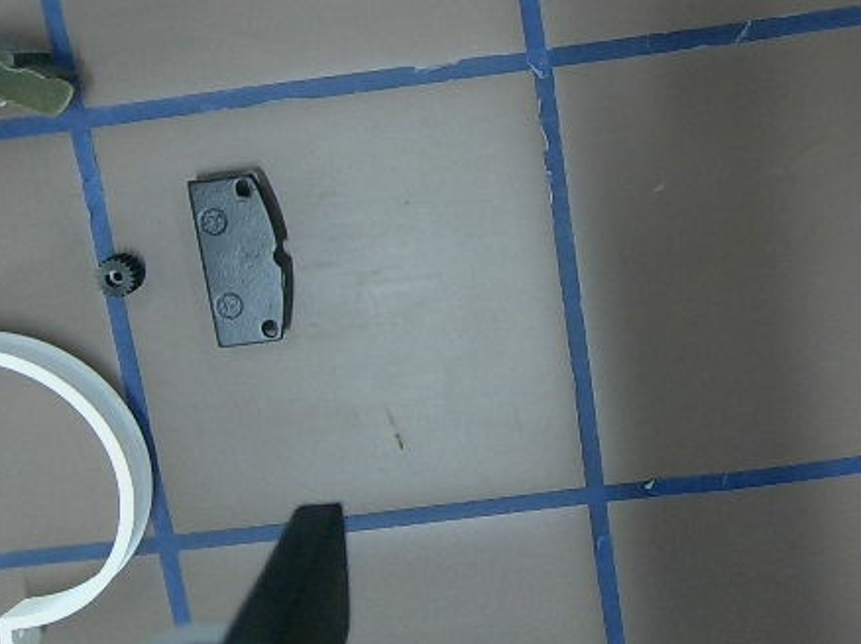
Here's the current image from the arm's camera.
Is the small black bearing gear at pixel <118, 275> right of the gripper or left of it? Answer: Left.
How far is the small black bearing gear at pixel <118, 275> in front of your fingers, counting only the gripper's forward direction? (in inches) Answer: 12.2 inches.
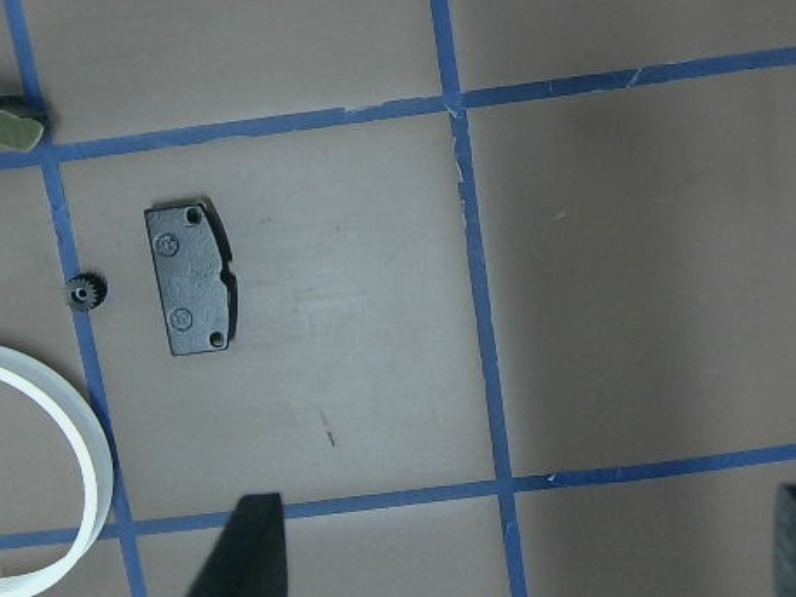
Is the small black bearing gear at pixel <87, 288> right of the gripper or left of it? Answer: Left.
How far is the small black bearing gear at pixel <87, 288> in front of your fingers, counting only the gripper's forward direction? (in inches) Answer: 12.0 inches.
